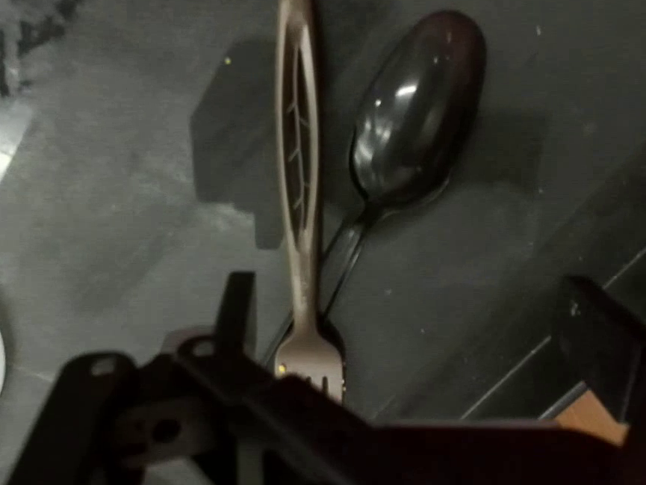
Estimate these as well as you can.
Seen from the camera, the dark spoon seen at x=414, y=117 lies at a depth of 15.9 cm.
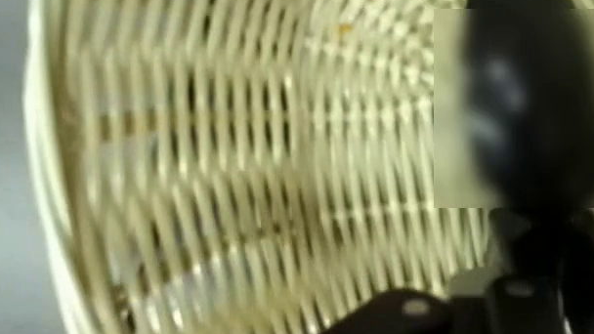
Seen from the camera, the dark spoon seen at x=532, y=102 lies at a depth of 13.9 cm.
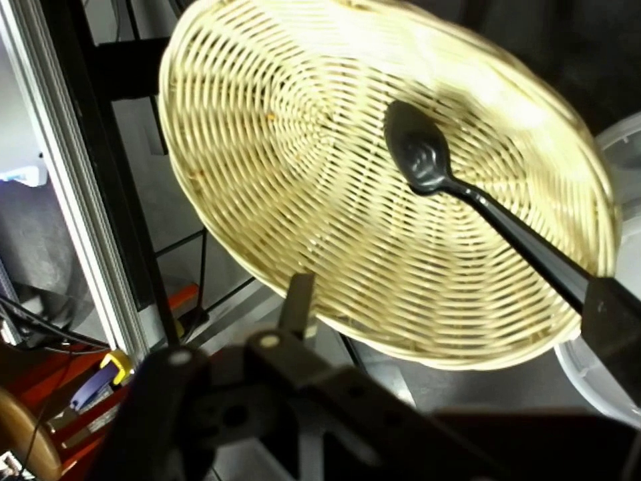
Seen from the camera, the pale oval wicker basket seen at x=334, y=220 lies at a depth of 30.3 cm.
